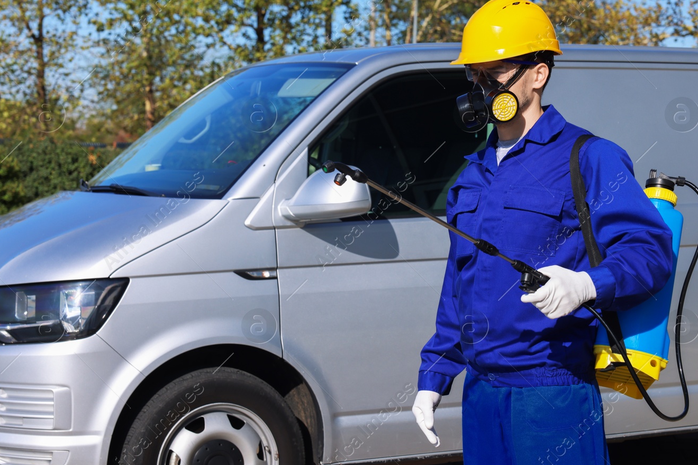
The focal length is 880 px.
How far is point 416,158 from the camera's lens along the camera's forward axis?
4.24 metres

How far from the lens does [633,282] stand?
214 cm

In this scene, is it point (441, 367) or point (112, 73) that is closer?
point (441, 367)

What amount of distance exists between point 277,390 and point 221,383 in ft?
1.14

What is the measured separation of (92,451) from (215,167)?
1.33 m

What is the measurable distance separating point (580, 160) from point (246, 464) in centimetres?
212

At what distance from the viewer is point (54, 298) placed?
3.54 m

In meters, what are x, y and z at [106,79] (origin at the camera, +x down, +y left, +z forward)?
(-4.14, 6.55, 23.88)

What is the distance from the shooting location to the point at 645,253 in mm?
2166

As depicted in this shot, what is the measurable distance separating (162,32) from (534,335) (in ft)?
68.1

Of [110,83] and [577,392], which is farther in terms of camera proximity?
[110,83]

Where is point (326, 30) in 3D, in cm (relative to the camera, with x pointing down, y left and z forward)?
(-471, 52, 2045)

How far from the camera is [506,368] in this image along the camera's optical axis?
2463 mm

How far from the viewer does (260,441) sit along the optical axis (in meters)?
3.81

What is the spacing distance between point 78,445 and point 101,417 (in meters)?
0.15

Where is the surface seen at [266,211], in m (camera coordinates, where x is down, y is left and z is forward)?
(-0.09, 0.35, 3.77)

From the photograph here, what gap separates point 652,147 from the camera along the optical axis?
14.5 feet

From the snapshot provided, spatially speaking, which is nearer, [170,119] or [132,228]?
[132,228]

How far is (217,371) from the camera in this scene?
3722 mm

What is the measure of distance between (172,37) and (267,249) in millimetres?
19073

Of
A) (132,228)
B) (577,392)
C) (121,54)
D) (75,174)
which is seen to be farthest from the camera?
(121,54)

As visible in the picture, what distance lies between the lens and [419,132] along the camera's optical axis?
14.0 ft

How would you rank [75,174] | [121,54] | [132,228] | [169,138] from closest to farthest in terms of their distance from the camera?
[132,228], [169,138], [75,174], [121,54]
